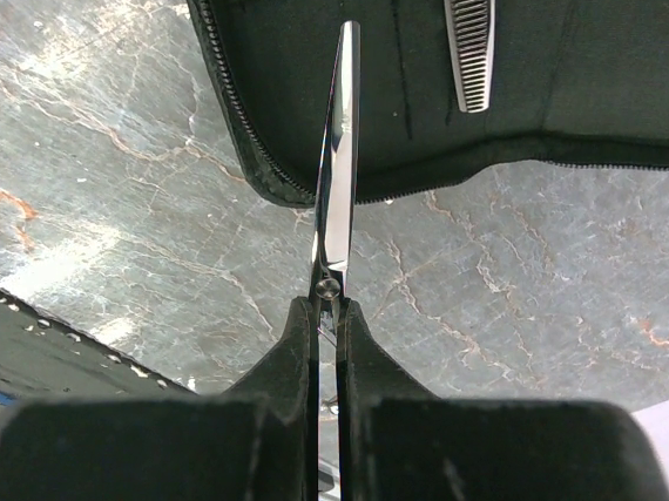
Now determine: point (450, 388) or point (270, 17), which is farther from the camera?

Point (450, 388)

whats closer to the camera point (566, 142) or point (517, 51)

Point (517, 51)

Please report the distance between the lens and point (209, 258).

Roughly 189 mm

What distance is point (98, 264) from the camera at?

Roughly 179 mm

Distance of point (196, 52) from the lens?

Roughly 128 mm

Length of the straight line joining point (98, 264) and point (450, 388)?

Roughly 261 mm

